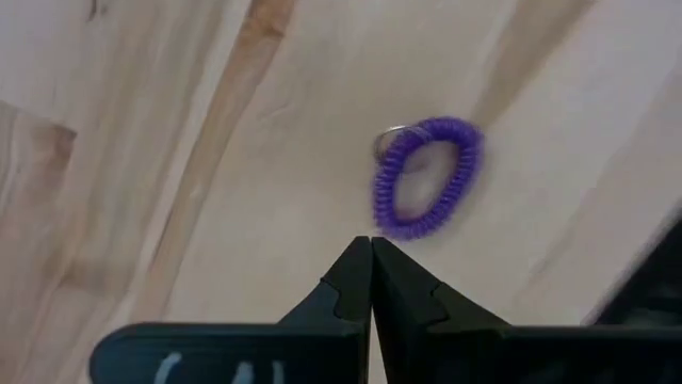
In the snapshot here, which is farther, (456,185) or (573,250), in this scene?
(573,250)

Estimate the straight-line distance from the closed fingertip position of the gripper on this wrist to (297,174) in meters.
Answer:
0.07

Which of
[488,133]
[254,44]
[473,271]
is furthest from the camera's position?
[473,271]

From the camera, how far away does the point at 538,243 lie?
7.34 inches

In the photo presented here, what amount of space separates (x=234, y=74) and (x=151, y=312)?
0.416 ft

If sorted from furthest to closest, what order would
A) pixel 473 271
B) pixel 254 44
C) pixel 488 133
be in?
pixel 473 271, pixel 488 133, pixel 254 44

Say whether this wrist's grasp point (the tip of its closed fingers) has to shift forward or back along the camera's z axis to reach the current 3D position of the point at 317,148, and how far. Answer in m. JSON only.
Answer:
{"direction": "forward", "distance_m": 0.049}

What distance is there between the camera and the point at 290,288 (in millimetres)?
180

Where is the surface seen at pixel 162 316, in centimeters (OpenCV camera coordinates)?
(-9.4, 6.3, 17.8)

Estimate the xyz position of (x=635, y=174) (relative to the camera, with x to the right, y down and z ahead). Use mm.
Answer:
(152, -11, 178)

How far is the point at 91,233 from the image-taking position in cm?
16.0

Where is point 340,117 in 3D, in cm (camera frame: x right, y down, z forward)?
(-0.2, -3.5, 15.5)

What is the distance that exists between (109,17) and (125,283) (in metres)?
0.12

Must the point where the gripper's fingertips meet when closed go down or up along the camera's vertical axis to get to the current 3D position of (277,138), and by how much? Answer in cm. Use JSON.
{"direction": "up", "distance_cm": 4.5}

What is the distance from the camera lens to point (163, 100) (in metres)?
0.14

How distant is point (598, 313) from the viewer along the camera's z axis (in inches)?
8.13

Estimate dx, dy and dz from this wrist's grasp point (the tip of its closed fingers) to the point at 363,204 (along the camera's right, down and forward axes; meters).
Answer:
(0.000, -0.015, 0.059)

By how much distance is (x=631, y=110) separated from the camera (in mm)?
167

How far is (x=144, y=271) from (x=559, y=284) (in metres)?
0.23

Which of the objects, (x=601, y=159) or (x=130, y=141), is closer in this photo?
(x=130, y=141)

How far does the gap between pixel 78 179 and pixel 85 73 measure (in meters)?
0.05

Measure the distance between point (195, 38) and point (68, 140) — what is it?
0.07 meters

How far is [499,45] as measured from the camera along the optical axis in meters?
0.15

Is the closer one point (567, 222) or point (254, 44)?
point (254, 44)

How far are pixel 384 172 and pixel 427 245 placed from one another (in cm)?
4.8

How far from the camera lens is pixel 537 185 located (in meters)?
0.17

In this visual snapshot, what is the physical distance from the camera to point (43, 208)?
0.506 feet
